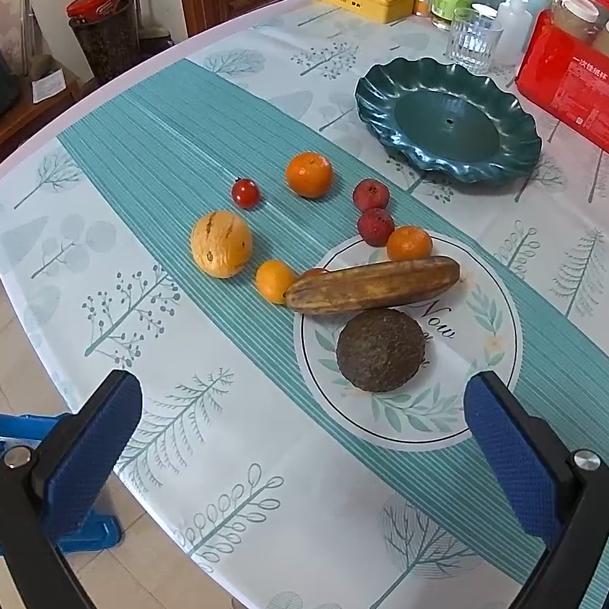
For the quickest grab of the empty dark green scalloped plate at pixel (x=451, y=128), should the gripper parked at the right or left edge of the picture be used?
Right.
Suppose a bug flipped the camera feed horizontally. Would the yellow-orange passion fruit at pixel (x=221, y=244) then show up to the left or right of the dark avocado?
Right.
To make the brown banana's bounding box enclose the yellow-orange passion fruit at pixel (x=221, y=244) as well, do you extend it on the right or left side?
Left.
Moving the cherry tomato at pixel (x=245, y=192) only sideways to close the gap with the brown banana, does it go left or right?
Right.
Which way should the empty dark green scalloped plate at pixel (x=451, y=128) be pushed to move it toward the nearest side edge of the photo, left or right?
Right.
For which would a laser rangefinder at the camera measure a shorter light flight time: the cherry tomato at pixel (x=245, y=192) or the dark avocado?
The dark avocado.
